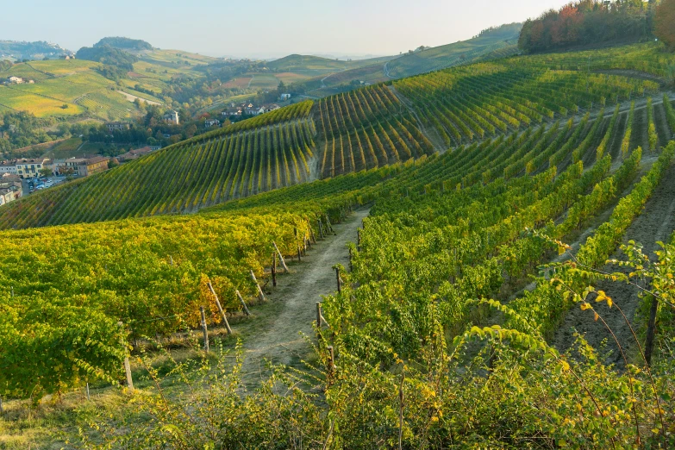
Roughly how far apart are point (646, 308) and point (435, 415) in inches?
335

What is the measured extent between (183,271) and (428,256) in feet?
34.6

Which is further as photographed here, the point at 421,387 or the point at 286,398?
the point at 286,398

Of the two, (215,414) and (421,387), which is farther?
(215,414)

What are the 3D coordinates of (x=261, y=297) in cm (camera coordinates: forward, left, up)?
(1939, 347, -333)

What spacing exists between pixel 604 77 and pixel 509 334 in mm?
80992

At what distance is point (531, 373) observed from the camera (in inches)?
278

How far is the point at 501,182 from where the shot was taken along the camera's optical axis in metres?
35.0

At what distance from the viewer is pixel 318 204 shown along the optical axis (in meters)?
36.5

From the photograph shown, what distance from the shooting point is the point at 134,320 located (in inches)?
567

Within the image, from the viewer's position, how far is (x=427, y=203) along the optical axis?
3266 centimetres

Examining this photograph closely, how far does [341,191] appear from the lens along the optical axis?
165 feet

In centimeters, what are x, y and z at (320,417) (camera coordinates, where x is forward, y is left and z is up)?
(865, 35, -393)

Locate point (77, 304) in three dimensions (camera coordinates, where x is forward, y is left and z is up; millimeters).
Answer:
(15711, 9654, -2957)

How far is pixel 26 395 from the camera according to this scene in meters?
11.4

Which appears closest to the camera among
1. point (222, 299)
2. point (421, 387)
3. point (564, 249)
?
point (564, 249)

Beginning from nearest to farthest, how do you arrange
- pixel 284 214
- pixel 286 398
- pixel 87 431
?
pixel 286 398, pixel 87 431, pixel 284 214

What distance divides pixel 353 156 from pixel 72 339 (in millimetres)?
62563

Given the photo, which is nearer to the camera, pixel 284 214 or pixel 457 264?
pixel 457 264

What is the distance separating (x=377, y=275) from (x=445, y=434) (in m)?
11.3

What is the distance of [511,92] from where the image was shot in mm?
76875

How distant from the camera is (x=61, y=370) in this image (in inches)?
454

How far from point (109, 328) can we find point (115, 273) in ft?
25.8
